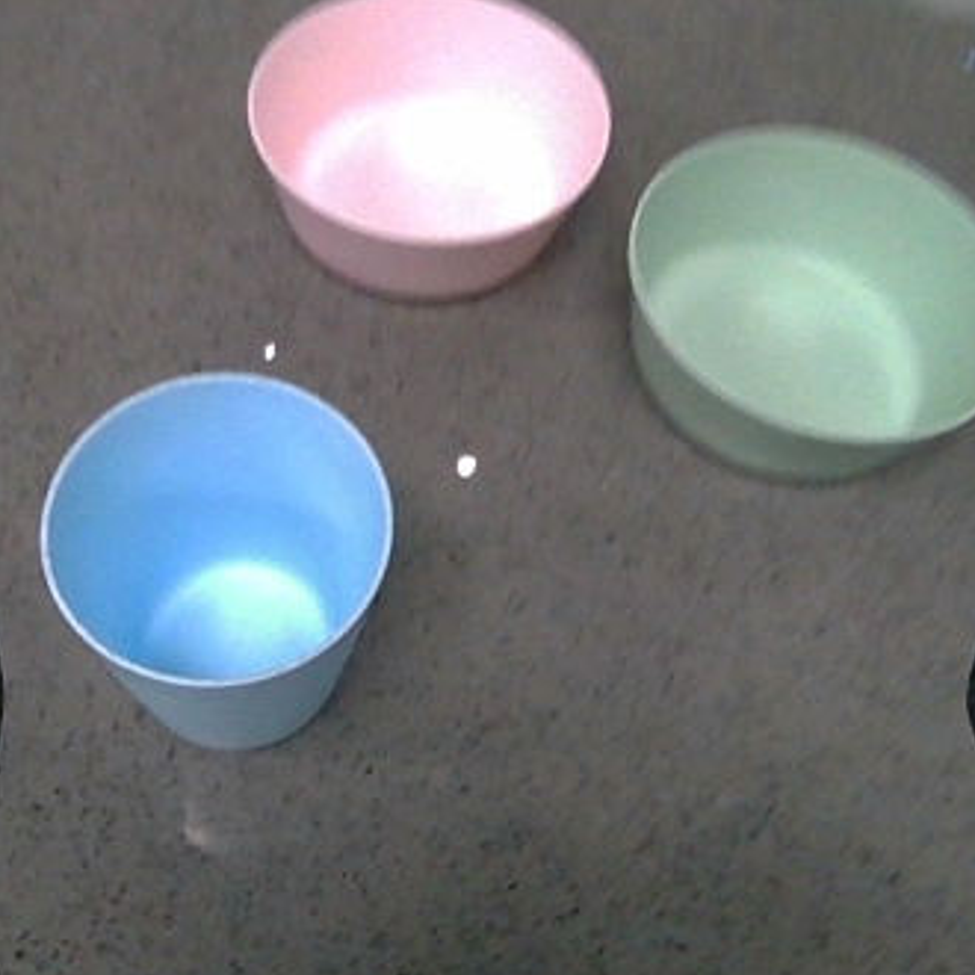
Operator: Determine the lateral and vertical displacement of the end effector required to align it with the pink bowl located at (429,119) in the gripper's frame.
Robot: right by 0.013 meters and down by 0.063 meters
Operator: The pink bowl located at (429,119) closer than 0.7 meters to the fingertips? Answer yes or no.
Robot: yes
